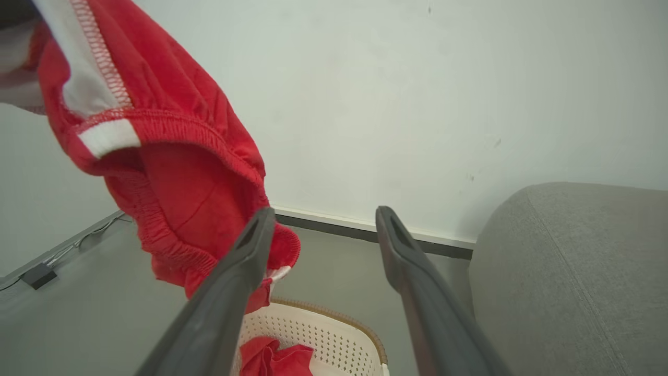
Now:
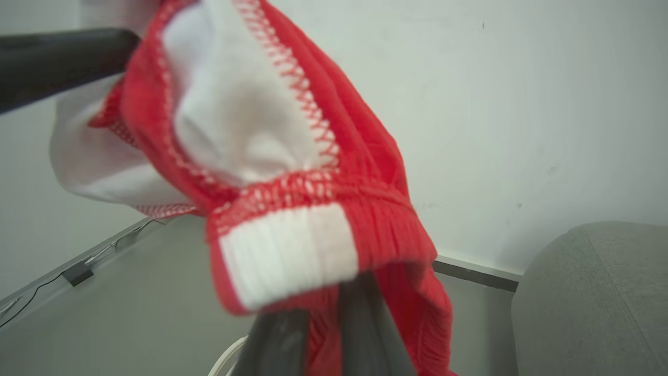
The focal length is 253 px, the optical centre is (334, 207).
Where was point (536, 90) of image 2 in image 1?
[478, 68]
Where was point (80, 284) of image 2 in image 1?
[42, 287]
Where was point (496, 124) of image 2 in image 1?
[445, 102]
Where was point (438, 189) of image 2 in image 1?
[398, 168]
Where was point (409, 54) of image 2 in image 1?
[364, 38]
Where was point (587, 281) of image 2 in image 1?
[526, 232]
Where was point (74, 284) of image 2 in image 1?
[36, 287]
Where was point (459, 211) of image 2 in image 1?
[419, 187]
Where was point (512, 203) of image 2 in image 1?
[465, 176]
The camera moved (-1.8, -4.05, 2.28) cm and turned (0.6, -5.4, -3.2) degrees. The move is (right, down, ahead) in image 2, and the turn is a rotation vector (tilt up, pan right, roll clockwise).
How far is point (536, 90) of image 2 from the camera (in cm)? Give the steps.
In image 1: (478, 68)
Lens distortion: too large to triangulate
Depth ≈ 43.1 cm
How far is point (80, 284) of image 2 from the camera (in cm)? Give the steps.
In image 1: (42, 287)
Lens distortion: too large to triangulate
Depth ≈ 73.9 cm
